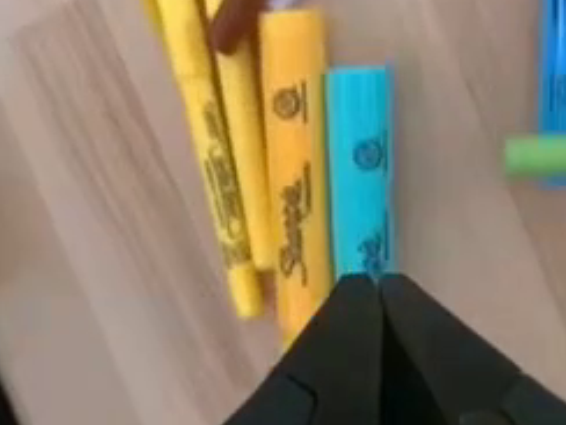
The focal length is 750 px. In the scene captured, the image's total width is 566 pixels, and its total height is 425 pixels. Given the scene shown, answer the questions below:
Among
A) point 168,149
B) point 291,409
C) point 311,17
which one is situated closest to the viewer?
point 291,409

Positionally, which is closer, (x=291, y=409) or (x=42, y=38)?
(x=291, y=409)

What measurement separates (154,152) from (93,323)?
0.064 metres

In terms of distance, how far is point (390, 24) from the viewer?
21.1 cm

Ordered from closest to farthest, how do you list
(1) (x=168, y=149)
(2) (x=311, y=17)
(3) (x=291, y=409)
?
1. (3) (x=291, y=409)
2. (2) (x=311, y=17)
3. (1) (x=168, y=149)

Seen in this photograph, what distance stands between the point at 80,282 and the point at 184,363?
45 millimetres

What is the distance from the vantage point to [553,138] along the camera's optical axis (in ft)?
0.598

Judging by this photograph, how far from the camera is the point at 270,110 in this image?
0.687ft

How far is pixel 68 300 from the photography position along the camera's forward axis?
25.9 centimetres

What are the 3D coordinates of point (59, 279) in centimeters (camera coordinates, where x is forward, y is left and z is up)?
(25.8, 7.6, -2.3)

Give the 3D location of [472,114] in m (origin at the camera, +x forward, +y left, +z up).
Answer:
(0.210, -0.054, 0.028)

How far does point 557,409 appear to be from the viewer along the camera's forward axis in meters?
0.066

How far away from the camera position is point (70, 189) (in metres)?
0.251

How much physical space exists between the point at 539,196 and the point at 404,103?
0.151 feet

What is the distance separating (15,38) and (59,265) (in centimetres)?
7.7

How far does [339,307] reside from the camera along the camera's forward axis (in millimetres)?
89

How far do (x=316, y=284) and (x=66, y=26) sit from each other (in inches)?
4.53

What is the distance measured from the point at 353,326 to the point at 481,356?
0.015 metres

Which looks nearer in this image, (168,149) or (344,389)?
(344,389)

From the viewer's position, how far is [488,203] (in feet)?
0.698

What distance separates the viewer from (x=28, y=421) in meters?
0.273

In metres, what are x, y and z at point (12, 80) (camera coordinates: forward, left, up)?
(0.249, 0.089, 0.044)

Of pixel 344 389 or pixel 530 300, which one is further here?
pixel 530 300
